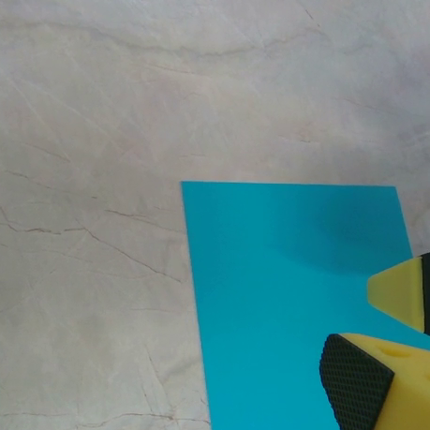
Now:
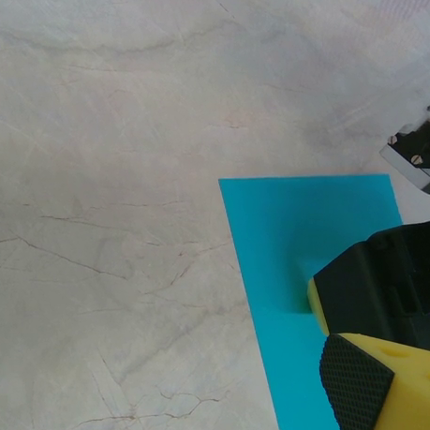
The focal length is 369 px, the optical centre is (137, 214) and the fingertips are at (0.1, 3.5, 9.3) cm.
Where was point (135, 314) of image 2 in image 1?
[185, 318]
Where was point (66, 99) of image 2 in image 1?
[142, 98]
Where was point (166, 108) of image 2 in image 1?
[238, 115]
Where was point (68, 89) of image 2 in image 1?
[146, 88]
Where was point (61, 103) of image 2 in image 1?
[137, 101]
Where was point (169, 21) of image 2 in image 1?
[251, 26]
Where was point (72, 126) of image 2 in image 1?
[145, 125]
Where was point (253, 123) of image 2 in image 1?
[325, 138]
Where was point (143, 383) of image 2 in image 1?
[185, 386]
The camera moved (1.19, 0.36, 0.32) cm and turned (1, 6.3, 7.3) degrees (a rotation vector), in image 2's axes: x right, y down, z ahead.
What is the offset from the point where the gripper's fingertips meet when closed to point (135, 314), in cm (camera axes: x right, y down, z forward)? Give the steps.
Same point in image 1: (185, 318)
Lens distortion: small
Corrected for the turn = (185, 318) rotated by (-1, -6.3, -7.3) degrees = (158, 320)
Parallax in x = 158 - 135 = 23 px
Pixels from centre = 158 - 137 = 21 px
Depth = (focal length · move right - pixels from centre · move ahead) / parallax = (369 · 1.19 - 21 · 0.32) / 23 = (439.11 - 6.72) / 23 = 432.39 / 23 = 18.8 cm
Right of the camera = (x - centre x) · depth / focal length = (135 - 137) · 18.8 / 369 = -0.1 cm
Down from the camera = (y - centre y) · depth / focal length = (314 - 214) · 18.8 / 369 = 5.1 cm
From the fingertips = (right, down, depth) - fingertips = (-0.1, 5.1, 18.8) - (0.1, 3.5, 9.3) = (-0.2, 1.6, 9.5) cm
Would the fingertips close on that exact spot? no
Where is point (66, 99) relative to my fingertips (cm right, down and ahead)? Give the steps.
Same point in image 1: (142, 98)
Lens distortion: small
Corrected for the turn = (142, 98) rotated by (-1, -6.3, -7.3) degrees = (87, 107)
Parallax in x = 87 - 66 = 21 px
Pixels from centre = 87 - 137 = -50 px
Depth = (focal length · move right - pixels from centre · move ahead) / parallax = (369 · 1.19 - (-50) · 0.32) / 21 = (439.11 - (-16)) / 21 = 455.11 / 21 = 21.7 cm
Right of the camera = (x - centre x) · depth / focal length = (66 - 137) · 21.7 / 369 = -4.2 cm
Down from the camera = (y - centre y) · depth / focal length = (99 - 214) · 21.7 / 369 = -6.8 cm
From the fingertips = (right, down, depth) - fingertips = (-4.2, -6.8, 21.7) - (0.1, 3.5, 9.3) = (-4.3, -10.3, 12.4) cm
Would the fingertips close on that exact spot? no
